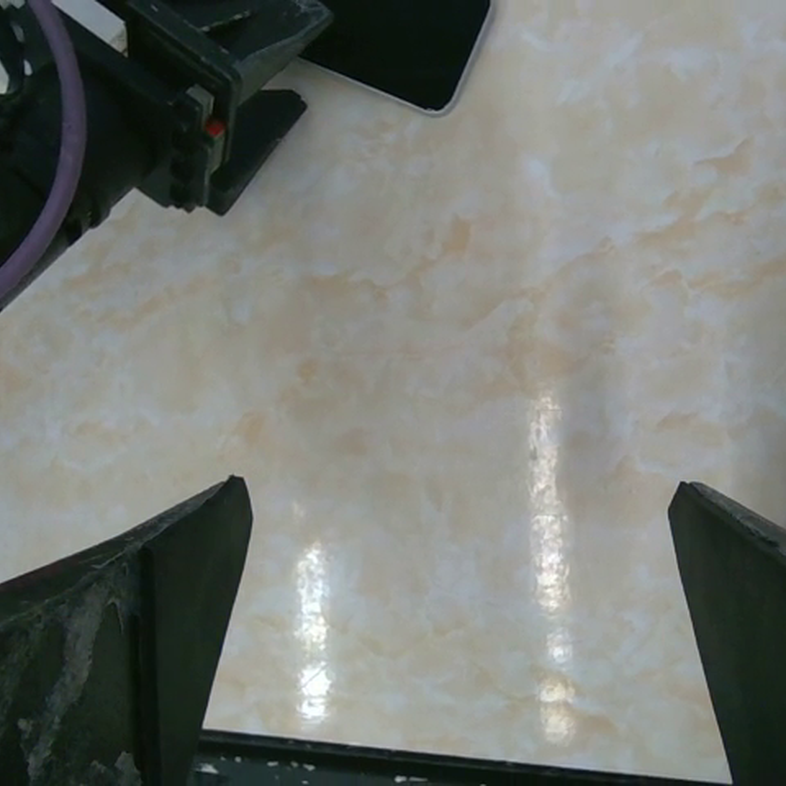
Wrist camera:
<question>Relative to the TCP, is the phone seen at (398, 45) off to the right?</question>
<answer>no</answer>
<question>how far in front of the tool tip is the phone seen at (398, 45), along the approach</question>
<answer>The phone seen at (398, 45) is 30.8 centimetres ahead.</answer>
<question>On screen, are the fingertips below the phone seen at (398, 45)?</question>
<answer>Yes.</answer>
